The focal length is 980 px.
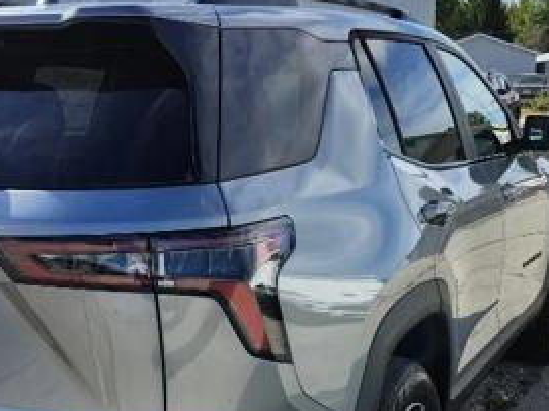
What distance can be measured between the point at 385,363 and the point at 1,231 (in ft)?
3.62

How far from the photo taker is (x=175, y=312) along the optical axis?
6.68 ft

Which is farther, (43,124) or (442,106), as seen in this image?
(442,106)

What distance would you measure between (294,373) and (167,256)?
43cm

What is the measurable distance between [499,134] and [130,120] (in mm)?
2639

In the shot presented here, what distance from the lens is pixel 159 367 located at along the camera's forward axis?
80.4 inches

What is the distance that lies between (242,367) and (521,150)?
2.87m

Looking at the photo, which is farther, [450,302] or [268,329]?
[450,302]

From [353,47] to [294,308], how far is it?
1067 millimetres

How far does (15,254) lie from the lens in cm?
205

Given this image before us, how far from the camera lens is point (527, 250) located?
4628mm

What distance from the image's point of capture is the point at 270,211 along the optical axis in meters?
2.23

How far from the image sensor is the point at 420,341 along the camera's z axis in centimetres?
310

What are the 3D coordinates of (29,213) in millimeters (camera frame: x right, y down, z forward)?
(-525, 17, 2084)

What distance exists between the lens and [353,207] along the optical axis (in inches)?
103

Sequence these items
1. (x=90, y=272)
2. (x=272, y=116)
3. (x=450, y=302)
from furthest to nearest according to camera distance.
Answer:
(x=450, y=302), (x=272, y=116), (x=90, y=272)

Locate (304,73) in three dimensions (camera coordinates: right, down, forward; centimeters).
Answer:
(8, -34, 262)

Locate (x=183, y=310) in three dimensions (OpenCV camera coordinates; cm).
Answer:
(-19, 22, 204)

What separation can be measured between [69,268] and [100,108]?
43 cm

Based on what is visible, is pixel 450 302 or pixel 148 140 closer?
pixel 148 140

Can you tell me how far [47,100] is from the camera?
2.32m

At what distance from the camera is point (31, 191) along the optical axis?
7.03 ft

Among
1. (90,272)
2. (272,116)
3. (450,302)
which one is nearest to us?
(90,272)
